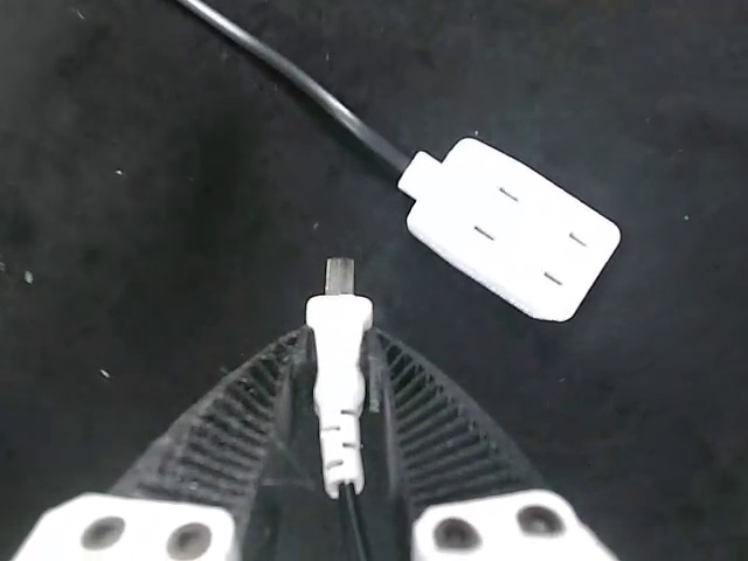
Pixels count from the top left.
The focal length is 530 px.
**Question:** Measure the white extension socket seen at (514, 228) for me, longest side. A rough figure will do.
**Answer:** 6 centimetres

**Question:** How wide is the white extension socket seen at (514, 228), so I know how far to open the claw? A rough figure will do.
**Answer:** 3 centimetres

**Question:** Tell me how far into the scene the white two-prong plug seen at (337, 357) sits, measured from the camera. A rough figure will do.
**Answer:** 12 centimetres

